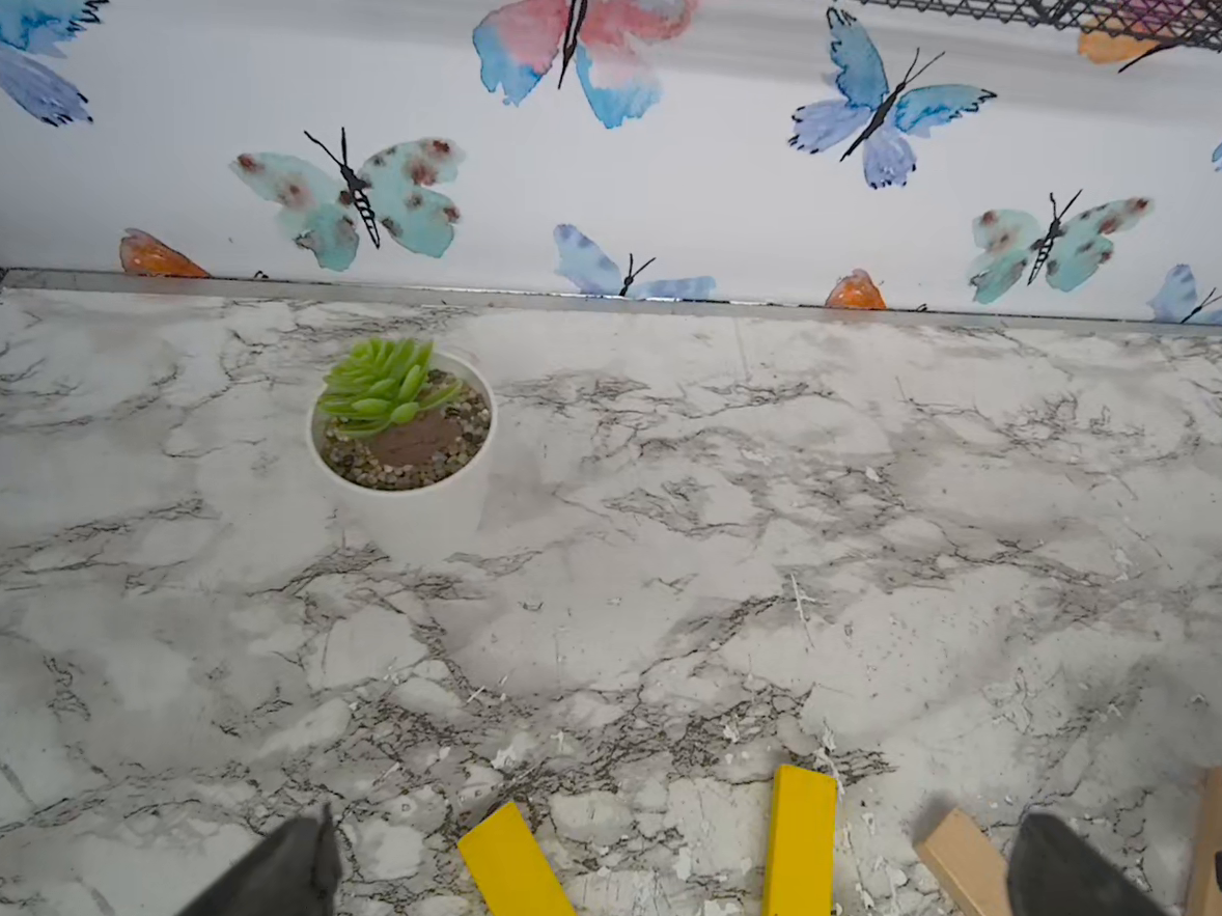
To grasp the small succulent pot at pixel (403, 472), the gripper must open about 91 millimeters.
